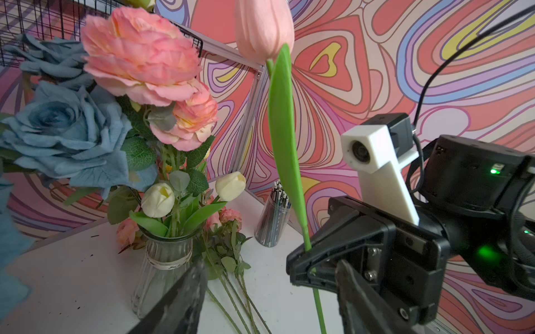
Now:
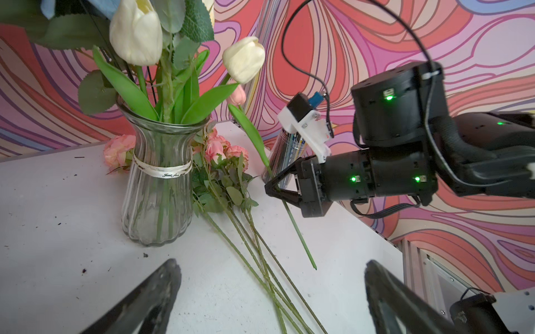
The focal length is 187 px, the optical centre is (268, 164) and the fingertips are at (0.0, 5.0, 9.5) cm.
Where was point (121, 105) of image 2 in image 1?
[141, 228]
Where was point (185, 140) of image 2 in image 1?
[187, 240]
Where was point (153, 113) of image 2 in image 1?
[164, 228]
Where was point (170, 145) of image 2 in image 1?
[176, 245]
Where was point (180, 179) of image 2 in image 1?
[182, 266]
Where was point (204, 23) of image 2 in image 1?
[202, 182]
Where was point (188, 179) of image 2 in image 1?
[189, 261]
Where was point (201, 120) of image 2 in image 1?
[199, 225]
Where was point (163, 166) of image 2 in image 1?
[169, 261]
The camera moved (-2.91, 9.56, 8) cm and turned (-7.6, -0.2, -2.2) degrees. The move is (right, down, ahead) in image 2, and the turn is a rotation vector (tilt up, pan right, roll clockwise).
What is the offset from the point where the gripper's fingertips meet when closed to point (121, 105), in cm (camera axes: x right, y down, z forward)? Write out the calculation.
Match in image 1: (141, 228)
Lens distortion: small, but non-square pixels can throw off triangulation
Depth by eye ≈ 18.7 cm
Right of the camera ≈ -14.8 cm
Down from the camera ≈ -5.5 cm
From the fingertips = (right, down, depth) - fingertips = (-14.8, -5.5, 18.7) - (0.0, 5.0, 9.5) = (-14.8, -10.5, 9.2) cm
If I closed now, would that point be between the fingertips? no
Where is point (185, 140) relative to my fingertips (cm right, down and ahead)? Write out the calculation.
Match in image 1: (187, 240)
Lens distortion: small, but non-square pixels can throw off triangulation
Depth by eye ≈ 22.9 cm
Right of the camera ≈ -10.1 cm
Down from the camera ≈ -2.7 cm
From the fingertips = (right, down, depth) - fingertips = (-10.1, -2.7, 22.9) - (0.0, 5.0, 9.5) = (-10.1, -7.7, 13.4) cm
If I closed now, would that point be between the fingertips? no
